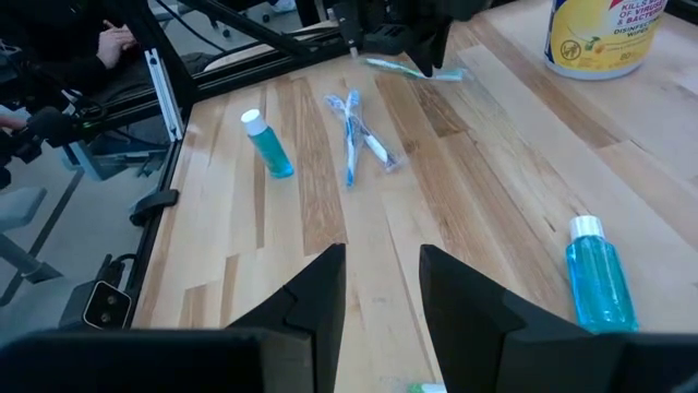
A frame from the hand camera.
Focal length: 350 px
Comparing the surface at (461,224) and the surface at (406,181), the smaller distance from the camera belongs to the surface at (461,224).
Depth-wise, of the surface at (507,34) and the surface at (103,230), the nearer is the surface at (507,34).
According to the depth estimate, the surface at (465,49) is 54.3 centimetres from the camera.
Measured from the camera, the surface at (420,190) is 37.7 centimetres away.
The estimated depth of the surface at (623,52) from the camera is 39.3 centimetres.
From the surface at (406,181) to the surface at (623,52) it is 28.3 centimetres.
